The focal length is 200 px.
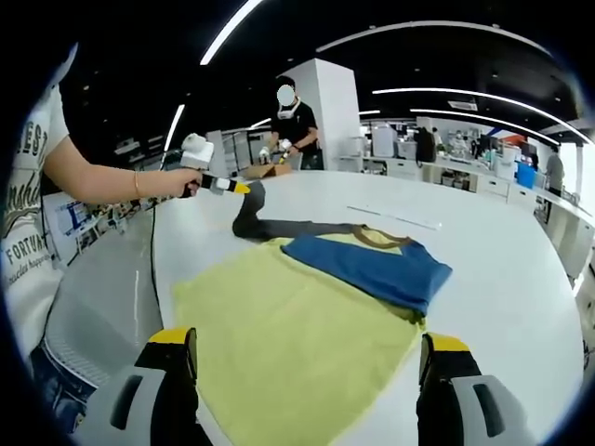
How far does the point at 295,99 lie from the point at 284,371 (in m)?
1.733

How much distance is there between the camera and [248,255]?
40.0cm

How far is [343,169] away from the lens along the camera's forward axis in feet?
9.267

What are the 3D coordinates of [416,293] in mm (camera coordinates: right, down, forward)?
(154, 72, 237)

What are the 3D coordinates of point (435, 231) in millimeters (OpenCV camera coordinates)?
(317, -24, 408)

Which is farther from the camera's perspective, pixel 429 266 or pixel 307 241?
pixel 307 241

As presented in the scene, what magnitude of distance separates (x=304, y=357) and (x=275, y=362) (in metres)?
0.033

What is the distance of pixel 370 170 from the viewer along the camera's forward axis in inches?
114.87

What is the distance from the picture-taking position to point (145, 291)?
0.312 metres

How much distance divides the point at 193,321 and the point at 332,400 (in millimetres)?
223

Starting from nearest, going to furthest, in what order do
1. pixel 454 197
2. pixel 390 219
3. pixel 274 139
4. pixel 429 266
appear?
pixel 429 266 → pixel 390 219 → pixel 454 197 → pixel 274 139

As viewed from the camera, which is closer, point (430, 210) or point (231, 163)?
point (430, 210)

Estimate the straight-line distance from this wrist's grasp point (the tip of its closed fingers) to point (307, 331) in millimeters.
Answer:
111

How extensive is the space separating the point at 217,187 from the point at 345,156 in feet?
8.681

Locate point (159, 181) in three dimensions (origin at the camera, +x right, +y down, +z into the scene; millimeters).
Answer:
(-277, -114, 284)

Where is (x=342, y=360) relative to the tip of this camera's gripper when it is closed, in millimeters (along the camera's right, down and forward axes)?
(28, 72, 53)

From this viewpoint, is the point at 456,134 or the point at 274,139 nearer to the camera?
the point at 274,139

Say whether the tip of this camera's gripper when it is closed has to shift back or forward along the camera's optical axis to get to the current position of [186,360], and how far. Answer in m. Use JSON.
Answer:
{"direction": "back", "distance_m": 0.062}

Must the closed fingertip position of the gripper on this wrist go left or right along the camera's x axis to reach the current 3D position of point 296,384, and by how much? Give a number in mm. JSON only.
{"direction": "left", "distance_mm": 21}

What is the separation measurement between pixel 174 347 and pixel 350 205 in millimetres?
613

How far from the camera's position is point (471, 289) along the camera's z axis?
8.97 inches

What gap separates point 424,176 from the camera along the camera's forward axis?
6.904ft

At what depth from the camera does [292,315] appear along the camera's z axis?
9.84 inches

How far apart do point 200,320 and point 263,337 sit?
109 mm

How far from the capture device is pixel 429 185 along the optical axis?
828mm

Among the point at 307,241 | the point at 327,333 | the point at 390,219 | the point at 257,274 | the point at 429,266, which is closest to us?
the point at 327,333

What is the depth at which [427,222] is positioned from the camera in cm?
45.7
